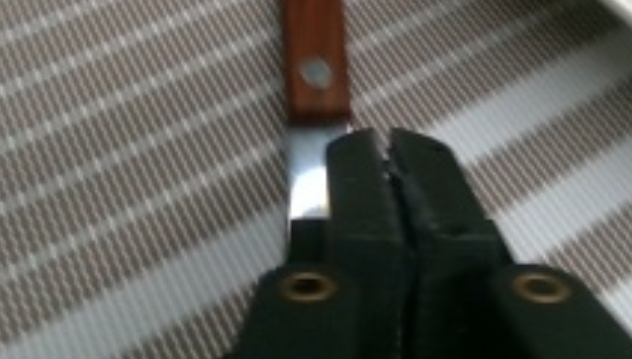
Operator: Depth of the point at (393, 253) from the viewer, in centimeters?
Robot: About 8 centimetres.
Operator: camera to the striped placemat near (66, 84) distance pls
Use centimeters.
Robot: I'd estimate 13 centimetres.
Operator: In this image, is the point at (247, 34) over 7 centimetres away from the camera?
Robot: yes
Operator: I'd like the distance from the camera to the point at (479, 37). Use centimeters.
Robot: It's roughly 14 centimetres from the lens.
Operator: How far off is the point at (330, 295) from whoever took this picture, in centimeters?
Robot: Around 7 centimetres.
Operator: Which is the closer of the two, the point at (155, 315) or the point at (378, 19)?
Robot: The point at (155, 315) is in front.
